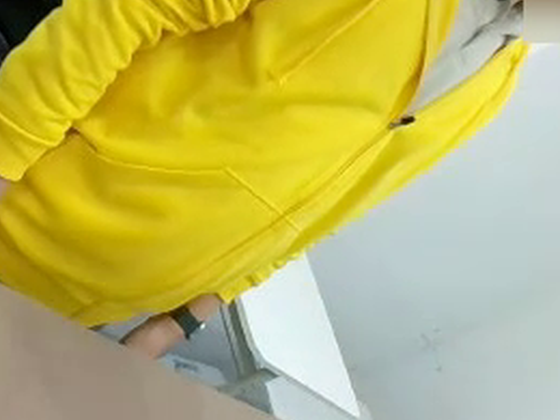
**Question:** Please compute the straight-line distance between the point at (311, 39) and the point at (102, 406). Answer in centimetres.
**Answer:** Straight line: 44.2 centimetres.

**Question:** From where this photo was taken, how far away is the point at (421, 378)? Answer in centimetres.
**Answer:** I'd say 390.7 centimetres.

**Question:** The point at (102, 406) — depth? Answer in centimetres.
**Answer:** Maybe 80.7 centimetres.

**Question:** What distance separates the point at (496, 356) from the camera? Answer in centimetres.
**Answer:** That's 378.5 centimetres.

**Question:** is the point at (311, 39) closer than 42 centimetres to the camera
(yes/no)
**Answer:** No

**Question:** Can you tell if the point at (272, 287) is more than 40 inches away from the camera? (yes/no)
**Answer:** Yes

